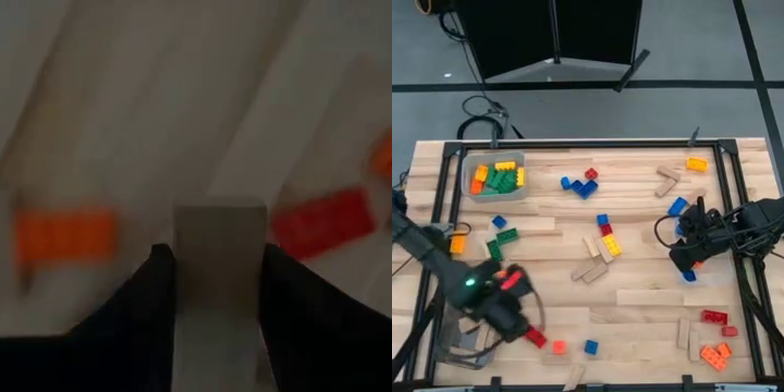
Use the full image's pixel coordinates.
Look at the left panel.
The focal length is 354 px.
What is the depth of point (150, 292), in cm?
7.1
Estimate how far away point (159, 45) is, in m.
0.235
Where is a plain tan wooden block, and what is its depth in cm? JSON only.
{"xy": [218, 250], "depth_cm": 9.2}
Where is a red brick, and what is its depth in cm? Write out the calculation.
Pixel: (322, 222)
Opposite edges: (275, 239), (370, 210)
Apparent span = √((370 - 275)² + (239 - 210)²) = 99 px
True span ≈ 6.5 cm
Depth = focal length × true span / apparent span = 354 × 6.5 / 99 = 23.2 cm
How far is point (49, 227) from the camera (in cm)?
23.0
